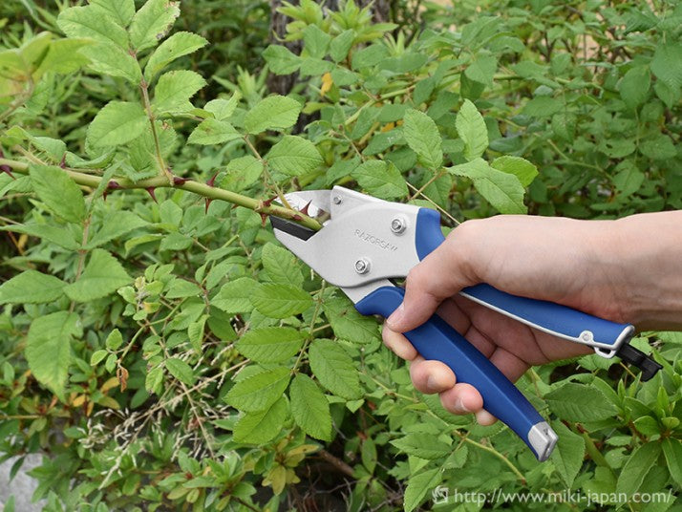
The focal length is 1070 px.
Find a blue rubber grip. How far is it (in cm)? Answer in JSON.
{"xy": [523, 306], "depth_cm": 55.7}
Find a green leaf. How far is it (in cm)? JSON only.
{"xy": [52, 349], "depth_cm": 47.0}
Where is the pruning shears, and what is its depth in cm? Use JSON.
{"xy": [394, 252], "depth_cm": 59.5}
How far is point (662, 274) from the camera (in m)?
0.562
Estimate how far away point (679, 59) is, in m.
0.754
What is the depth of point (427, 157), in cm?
61.0
